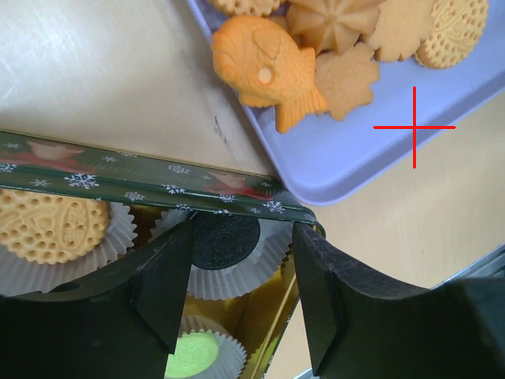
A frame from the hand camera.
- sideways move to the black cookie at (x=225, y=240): left by 0.4 in
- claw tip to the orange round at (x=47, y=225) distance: 3.4 in
